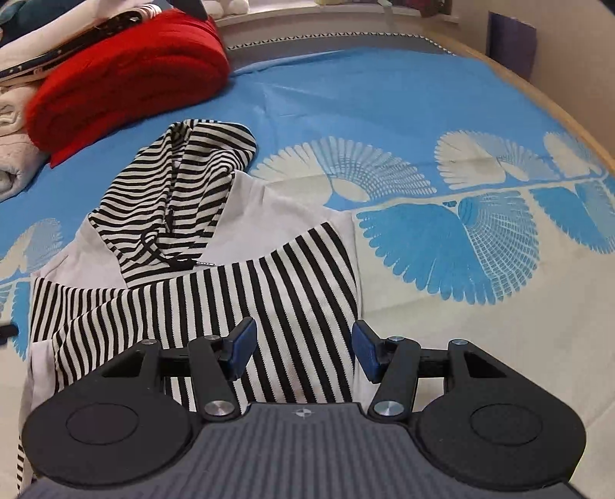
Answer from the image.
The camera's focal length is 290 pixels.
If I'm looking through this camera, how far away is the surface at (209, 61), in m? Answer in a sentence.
I'd estimate 0.53 m.

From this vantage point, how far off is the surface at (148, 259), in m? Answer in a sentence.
It's 0.32 m away.

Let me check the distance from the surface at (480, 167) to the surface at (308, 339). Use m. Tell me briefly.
Best guess: 0.36 m.

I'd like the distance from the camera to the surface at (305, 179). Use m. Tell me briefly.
Maybe 0.37 m.

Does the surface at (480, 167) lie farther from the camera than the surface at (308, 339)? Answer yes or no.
yes

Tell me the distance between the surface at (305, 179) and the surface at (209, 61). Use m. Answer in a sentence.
It comes to 0.45 m.

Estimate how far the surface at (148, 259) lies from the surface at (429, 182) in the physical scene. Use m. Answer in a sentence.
That's roughly 0.38 m.

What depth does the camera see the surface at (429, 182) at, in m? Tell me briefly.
Depth: 0.35 m.

